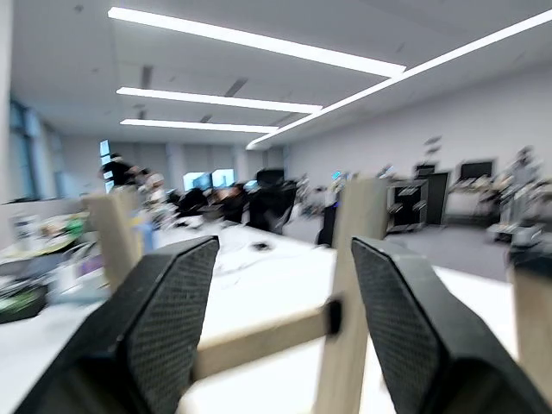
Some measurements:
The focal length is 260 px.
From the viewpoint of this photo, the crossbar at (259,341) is 169 millimeters away.
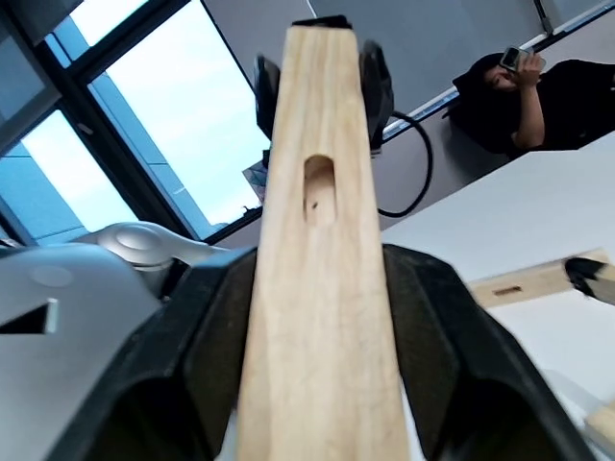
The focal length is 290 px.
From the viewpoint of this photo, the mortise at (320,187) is 108 millimeters away.
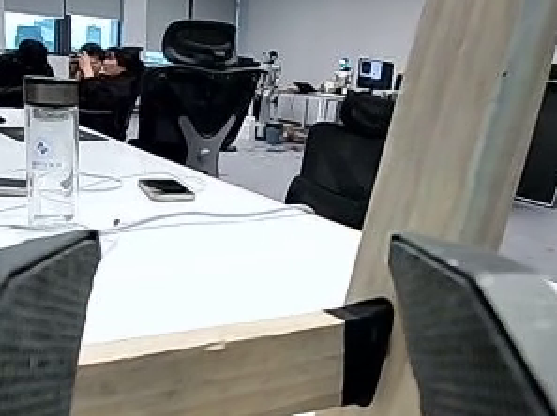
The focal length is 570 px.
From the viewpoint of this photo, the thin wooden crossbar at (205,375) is 131 millimeters away.
